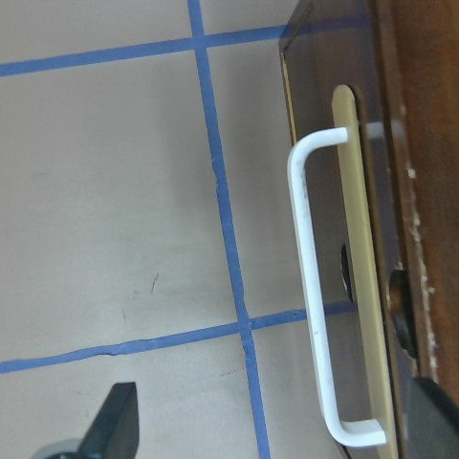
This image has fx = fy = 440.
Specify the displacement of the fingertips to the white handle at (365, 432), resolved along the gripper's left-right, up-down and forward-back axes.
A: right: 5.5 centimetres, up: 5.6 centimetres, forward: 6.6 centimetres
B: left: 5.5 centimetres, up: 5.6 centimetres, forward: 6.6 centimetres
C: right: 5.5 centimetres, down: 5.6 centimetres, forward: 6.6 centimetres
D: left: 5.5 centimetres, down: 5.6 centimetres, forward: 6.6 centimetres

C: right: 5.5 centimetres, down: 5.6 centimetres, forward: 6.6 centimetres

